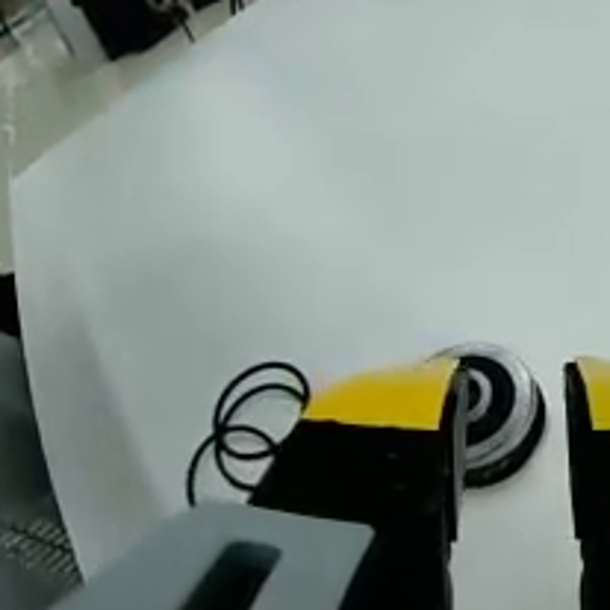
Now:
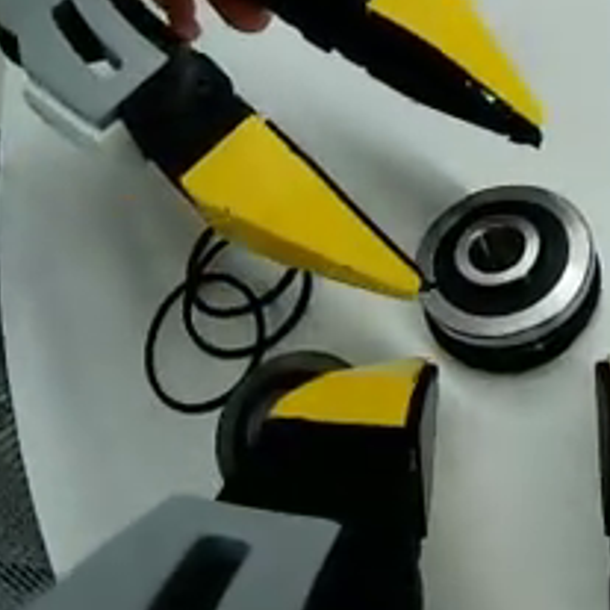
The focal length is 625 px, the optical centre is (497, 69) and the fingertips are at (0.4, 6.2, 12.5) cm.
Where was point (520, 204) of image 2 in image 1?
[477, 359]
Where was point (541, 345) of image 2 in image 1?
[504, 463]
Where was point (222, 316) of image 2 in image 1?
[247, 459]
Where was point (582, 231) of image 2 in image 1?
[524, 376]
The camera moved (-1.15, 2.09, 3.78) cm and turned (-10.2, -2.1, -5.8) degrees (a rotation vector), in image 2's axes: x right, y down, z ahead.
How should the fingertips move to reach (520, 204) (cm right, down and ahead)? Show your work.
Same point in image 1: (477, 359)
Lens distortion: too large to triangulate
Depth ≈ 14.3 cm
Right of the camera = (x − centre x) × depth / focal length = (520 − 497) × 14.3 / 625 = 0.5 cm
Down from the camera = (y − centre y) × depth / focal length = (204 − 69) × 14.3 / 625 = 3.1 cm
Offset = (right, down, depth) − fingertips = (0.5, 3.1, 14.3) − (0.4, 6.2, 12.5) = (0.1, -3.1, 1.8) cm
Would closing now pinch that exact spot? no
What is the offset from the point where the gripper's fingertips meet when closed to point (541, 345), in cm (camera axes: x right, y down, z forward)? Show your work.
Same point in image 1: (504, 463)
Lens distortion: too large to triangulate
Depth ≈ 12.3 cm
Right of the camera ≈ 0.9 cm
Down from the camera ≈ 5.8 cm
Offset = (right, down, depth) − fingertips = (0.9, 5.8, 12.3) − (0.4, 6.2, 12.5) = (0.5, -0.4, -0.2) cm
Would closing now pinch that exact spot? yes
